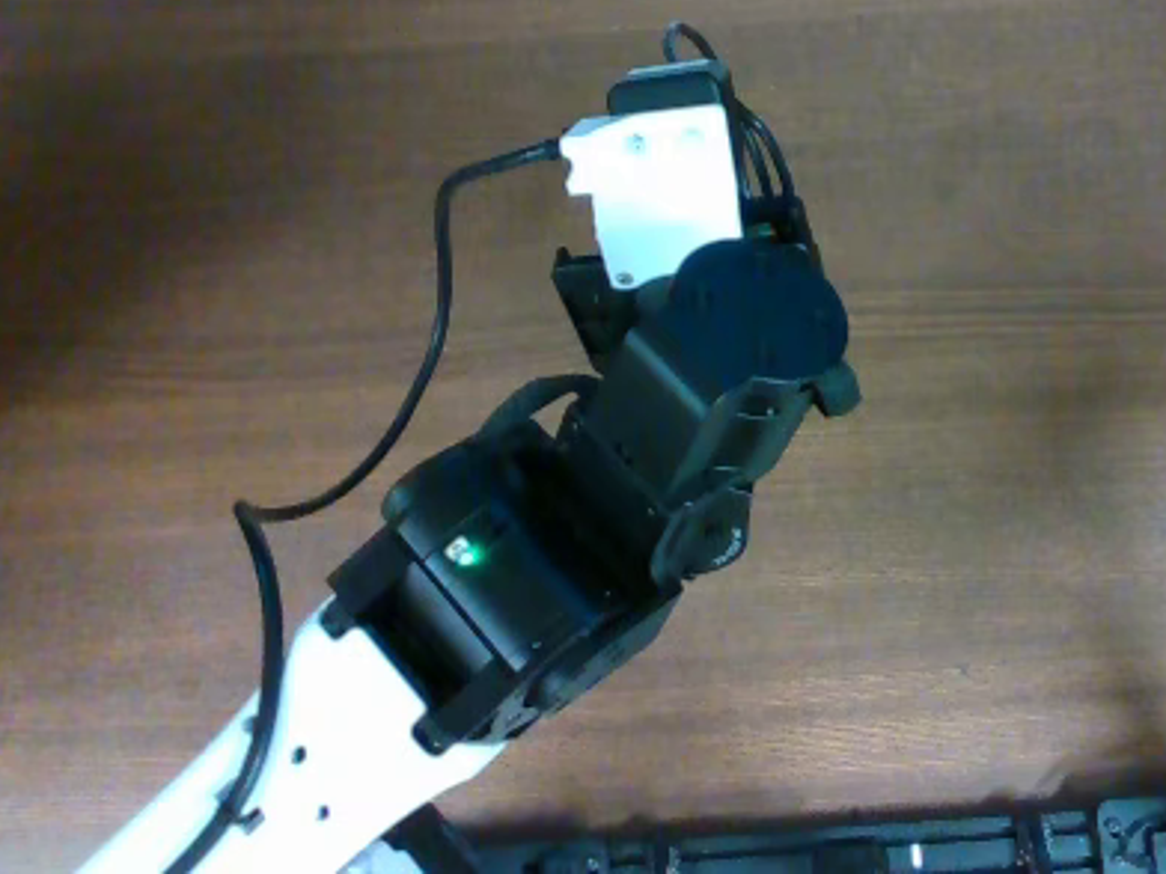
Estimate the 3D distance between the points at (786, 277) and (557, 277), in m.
0.136
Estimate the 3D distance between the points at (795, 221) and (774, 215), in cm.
0.8
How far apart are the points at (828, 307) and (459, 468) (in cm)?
12.3
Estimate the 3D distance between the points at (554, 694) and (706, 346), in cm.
11.4
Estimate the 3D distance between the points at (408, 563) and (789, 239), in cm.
18.2
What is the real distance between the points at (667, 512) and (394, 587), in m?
0.084
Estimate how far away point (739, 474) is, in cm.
42.9
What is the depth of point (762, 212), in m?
0.512
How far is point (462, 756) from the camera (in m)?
0.398
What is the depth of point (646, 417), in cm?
39.6
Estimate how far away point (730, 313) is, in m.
0.400
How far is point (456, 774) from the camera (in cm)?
40.7
